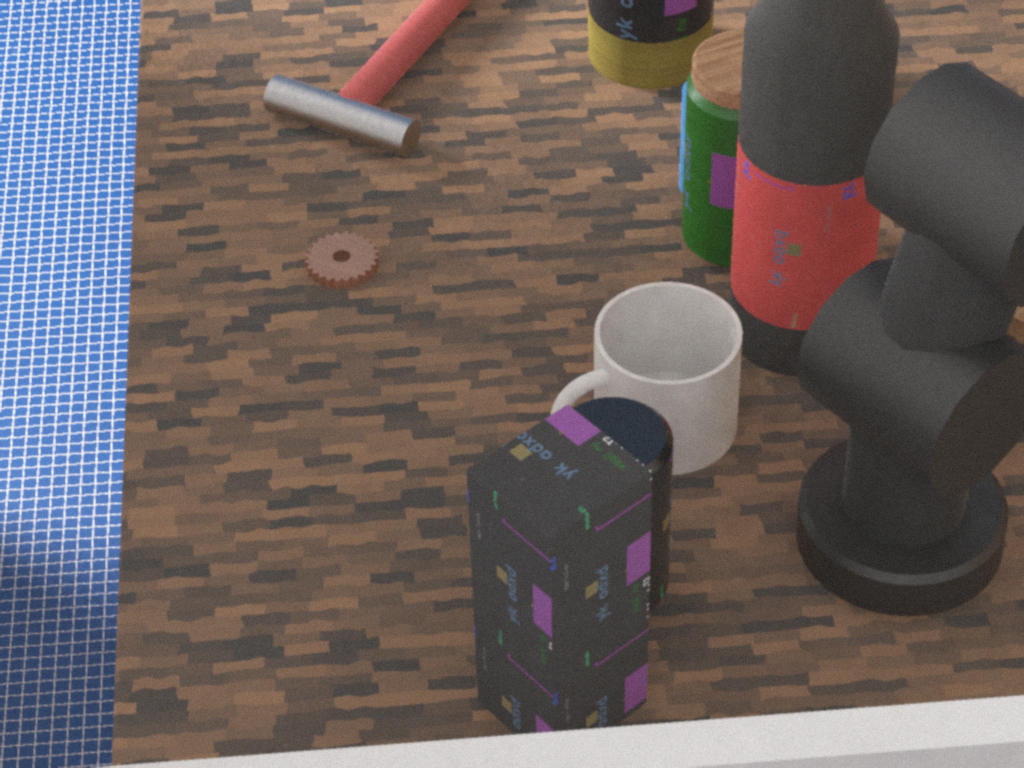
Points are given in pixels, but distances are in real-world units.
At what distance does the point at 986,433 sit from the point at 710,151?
1.008ft

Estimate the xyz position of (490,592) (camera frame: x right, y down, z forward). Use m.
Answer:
(-0.011, 0.108, 1.327)

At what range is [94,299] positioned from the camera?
8.935ft

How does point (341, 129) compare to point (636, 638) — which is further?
point (341, 129)

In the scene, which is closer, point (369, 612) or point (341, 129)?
point (369, 612)

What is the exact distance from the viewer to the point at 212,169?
1.736 m

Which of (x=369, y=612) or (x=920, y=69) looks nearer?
(x=369, y=612)

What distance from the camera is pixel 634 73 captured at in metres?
1.780

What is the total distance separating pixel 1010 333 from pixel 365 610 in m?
0.452

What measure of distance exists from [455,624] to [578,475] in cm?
21.0

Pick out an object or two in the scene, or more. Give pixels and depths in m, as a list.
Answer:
- box (560, 577): 1.269 m
- mug (670, 350): 1.570 m

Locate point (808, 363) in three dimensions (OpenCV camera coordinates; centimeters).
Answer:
(16.1, -1.1, 138.8)

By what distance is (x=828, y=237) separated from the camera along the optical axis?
1.503 metres

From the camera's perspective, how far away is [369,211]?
1702 millimetres

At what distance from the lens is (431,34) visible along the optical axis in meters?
1.810

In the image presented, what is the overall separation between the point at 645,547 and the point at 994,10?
697mm

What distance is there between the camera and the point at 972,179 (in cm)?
128.4

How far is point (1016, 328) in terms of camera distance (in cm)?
159.8
